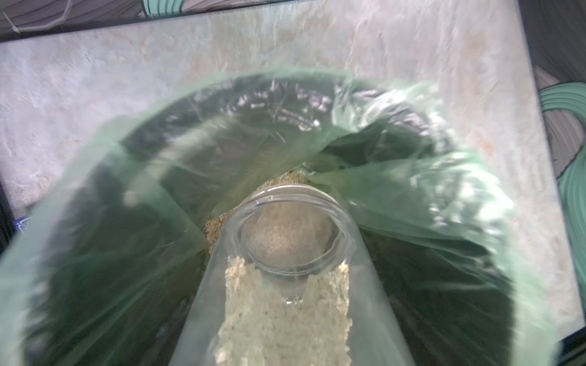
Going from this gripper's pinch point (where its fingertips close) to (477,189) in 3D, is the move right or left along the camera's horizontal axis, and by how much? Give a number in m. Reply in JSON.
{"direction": "right", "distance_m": 0.084}

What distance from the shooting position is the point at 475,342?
108 millimetres

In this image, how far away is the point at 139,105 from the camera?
30.1 centimetres

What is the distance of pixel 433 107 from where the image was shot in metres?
0.088

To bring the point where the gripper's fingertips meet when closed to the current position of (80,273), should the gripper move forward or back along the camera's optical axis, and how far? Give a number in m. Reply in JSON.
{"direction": "back", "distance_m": 0.020}

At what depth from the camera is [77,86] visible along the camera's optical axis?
29.0cm

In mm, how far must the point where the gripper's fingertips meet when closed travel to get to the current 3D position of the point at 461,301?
101

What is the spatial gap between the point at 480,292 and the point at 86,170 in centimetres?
18.3

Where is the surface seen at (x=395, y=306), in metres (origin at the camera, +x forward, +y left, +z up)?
(0.081, -0.042, -0.045)

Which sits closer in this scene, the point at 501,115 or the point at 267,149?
the point at 267,149

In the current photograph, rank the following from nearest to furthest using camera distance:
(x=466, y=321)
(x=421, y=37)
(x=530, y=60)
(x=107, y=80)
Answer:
(x=466, y=321) < (x=107, y=80) < (x=421, y=37) < (x=530, y=60)

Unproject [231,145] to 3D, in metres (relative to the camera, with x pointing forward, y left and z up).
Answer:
(0.092, 0.026, 0.017)

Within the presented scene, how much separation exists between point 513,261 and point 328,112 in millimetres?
109

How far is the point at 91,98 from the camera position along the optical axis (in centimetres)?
29.2

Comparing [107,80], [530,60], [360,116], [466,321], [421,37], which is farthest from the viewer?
[530,60]

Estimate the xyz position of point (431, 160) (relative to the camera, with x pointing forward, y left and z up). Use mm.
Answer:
(96, -67, 12)

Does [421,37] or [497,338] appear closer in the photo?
[497,338]

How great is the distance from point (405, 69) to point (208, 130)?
414mm

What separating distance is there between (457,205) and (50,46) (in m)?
0.493

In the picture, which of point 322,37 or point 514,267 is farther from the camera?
point 322,37

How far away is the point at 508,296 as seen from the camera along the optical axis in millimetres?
99

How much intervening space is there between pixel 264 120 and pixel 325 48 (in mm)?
331

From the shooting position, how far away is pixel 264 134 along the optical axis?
0.093m

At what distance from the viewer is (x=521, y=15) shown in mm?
414

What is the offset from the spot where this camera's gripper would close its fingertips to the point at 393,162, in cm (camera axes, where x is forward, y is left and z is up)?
(1.5, -5.5, 6.2)

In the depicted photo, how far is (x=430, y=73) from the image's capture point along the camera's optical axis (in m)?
0.376

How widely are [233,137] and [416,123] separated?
0.080m
